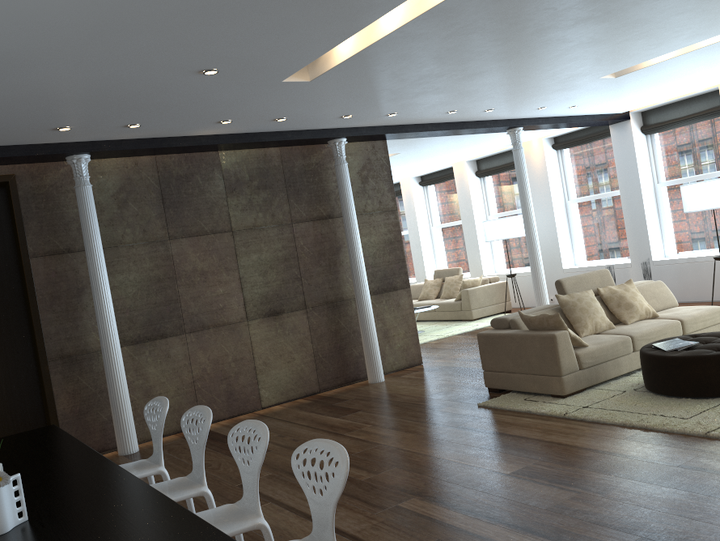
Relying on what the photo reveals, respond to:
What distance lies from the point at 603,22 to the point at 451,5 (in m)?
1.68

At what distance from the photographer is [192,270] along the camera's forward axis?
7.64m

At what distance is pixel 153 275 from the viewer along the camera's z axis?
7.41m

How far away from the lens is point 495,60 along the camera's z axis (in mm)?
6224

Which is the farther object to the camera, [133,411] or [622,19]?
[133,411]

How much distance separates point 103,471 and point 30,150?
411cm

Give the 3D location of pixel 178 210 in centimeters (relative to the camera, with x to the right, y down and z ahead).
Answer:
(-193, -63, 760)

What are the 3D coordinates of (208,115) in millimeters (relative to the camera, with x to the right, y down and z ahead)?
(-1378, -1407, 6493)

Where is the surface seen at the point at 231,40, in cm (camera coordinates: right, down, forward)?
(-81, -145, 450)

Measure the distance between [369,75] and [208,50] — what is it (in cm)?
176

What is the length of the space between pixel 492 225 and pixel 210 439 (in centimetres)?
692

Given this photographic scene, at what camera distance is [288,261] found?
8263 mm

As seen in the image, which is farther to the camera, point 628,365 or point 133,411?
point 133,411

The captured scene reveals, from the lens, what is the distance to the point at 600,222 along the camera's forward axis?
12305 millimetres

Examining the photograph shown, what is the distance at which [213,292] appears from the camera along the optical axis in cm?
775

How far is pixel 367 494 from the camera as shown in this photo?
15.2 feet

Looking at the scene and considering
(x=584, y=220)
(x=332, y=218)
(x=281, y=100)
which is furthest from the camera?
(x=584, y=220)

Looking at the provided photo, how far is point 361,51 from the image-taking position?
5.24 metres

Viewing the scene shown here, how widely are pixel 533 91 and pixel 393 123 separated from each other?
1651 mm

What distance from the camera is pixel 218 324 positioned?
25.4 ft

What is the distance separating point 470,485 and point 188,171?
473 centimetres

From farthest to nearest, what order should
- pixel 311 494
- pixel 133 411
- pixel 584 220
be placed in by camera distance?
pixel 584 220, pixel 133 411, pixel 311 494

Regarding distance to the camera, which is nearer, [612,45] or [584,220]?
[612,45]
